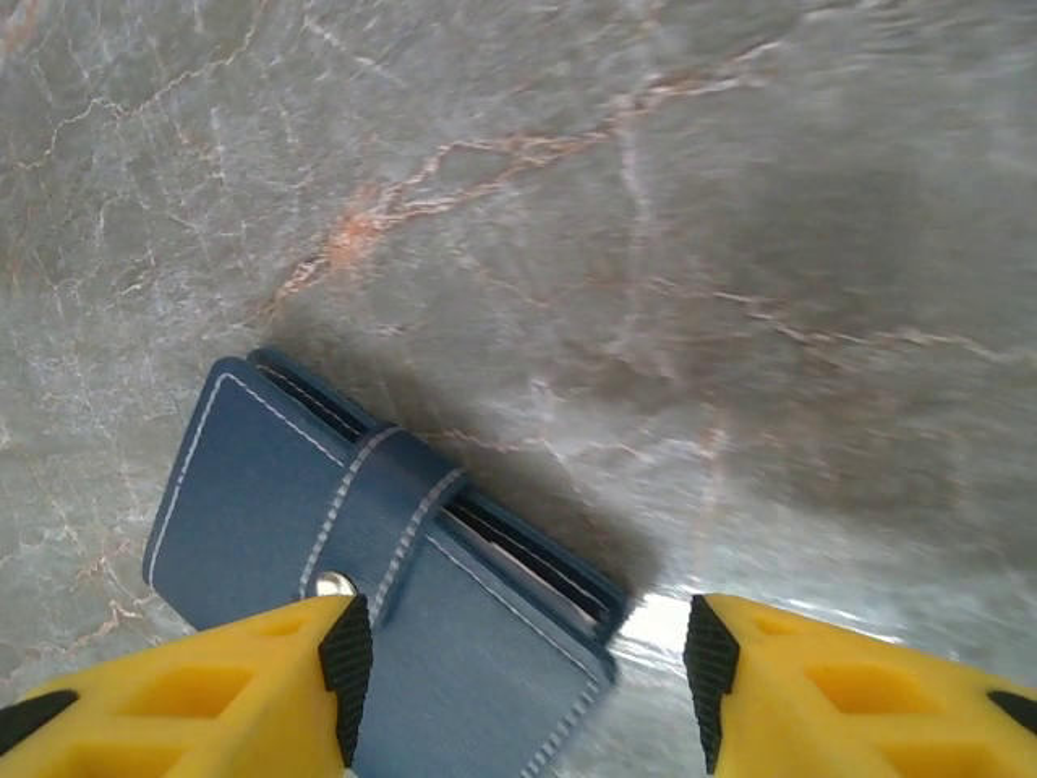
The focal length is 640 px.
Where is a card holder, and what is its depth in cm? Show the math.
Position in the image: (297, 487)
Edges: (182, 448), (566, 740)
Span in the image = √((566 - 182)² + (740 - 448)²) = 482 px
Physical span ≈ 10.3 cm
Depth = focal length × physical span / span in the image = 640 × 10.3 / 482 = 13.7 cm
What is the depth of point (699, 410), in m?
0.114
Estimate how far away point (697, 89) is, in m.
0.104
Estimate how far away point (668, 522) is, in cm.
12.1
